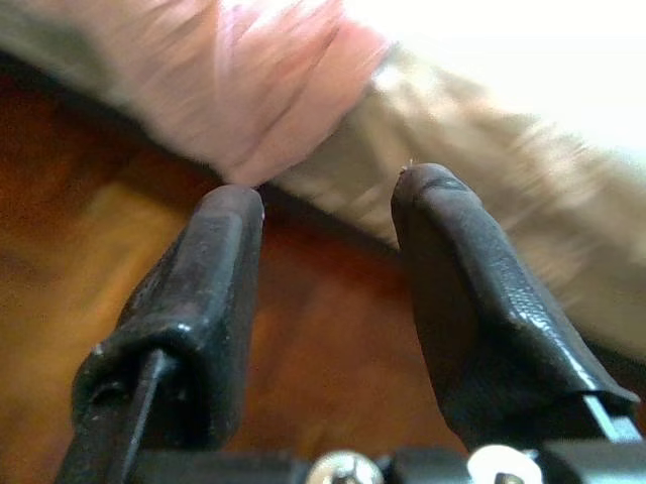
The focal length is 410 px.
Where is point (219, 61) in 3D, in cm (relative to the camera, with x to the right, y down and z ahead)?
(-9.2, -16.4, 36.6)

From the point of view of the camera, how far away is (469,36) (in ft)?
1.187

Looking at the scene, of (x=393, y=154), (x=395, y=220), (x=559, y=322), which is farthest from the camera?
(x=393, y=154)

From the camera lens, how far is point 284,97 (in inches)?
14.83

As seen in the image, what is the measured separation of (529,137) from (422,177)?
0.345m

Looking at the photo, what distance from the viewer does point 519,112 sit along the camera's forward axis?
36.6 cm

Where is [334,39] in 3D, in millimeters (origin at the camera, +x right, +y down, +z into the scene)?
(13, -170, 339)

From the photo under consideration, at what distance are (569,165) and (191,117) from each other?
1.278 feet

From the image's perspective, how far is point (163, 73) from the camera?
39.5 cm

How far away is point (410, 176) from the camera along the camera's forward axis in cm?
8.8

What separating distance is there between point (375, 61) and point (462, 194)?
31.0 centimetres

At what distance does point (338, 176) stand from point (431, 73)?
145mm

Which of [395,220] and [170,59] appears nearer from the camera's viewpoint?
[395,220]

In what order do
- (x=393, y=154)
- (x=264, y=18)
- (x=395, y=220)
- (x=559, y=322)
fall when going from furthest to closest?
(x=393, y=154), (x=264, y=18), (x=395, y=220), (x=559, y=322)

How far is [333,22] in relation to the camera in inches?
13.21

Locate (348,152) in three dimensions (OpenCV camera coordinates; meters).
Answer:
(0.030, -0.088, 0.411)

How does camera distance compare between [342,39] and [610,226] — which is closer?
[342,39]

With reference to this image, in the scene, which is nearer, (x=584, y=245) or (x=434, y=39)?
(x=434, y=39)

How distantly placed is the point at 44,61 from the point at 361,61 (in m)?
0.385

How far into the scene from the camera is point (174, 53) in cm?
37.3

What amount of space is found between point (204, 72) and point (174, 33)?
4.0 centimetres

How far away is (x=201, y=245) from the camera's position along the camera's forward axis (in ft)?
0.210

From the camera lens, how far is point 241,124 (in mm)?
425
